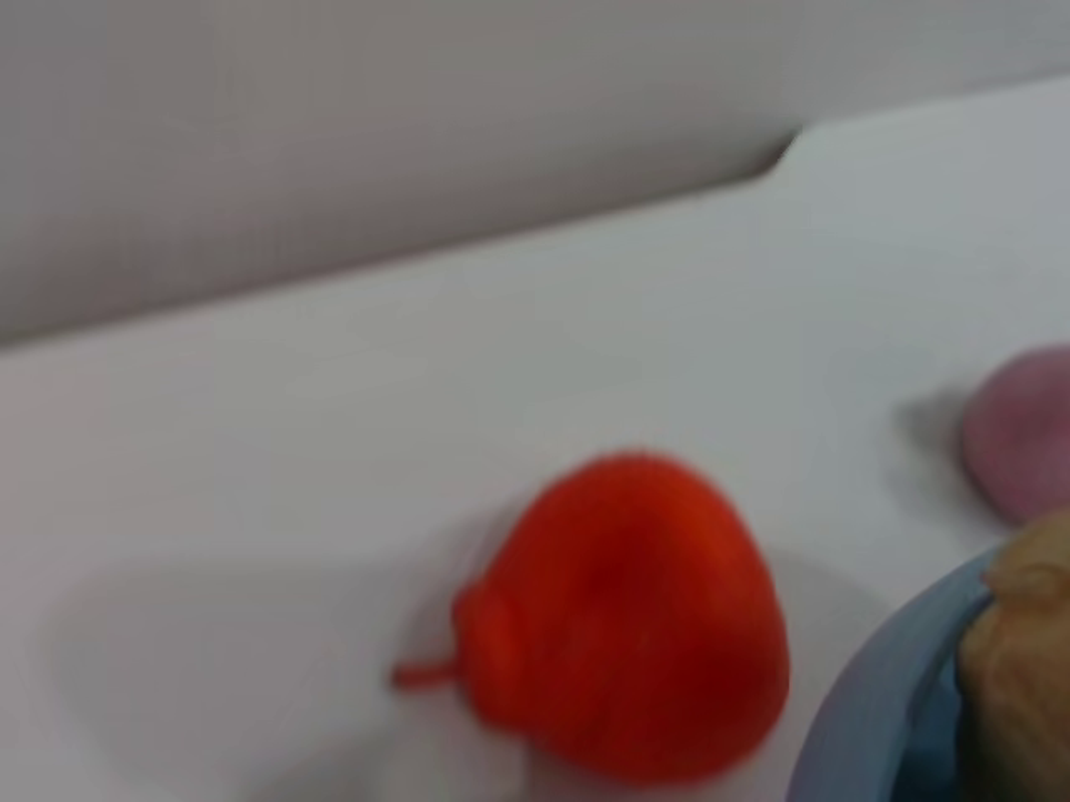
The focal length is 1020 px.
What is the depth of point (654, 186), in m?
0.442
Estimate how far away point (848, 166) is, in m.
0.461
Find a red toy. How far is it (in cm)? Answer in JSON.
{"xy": [622, 639], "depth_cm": 24.3}
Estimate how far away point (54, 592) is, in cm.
27.4
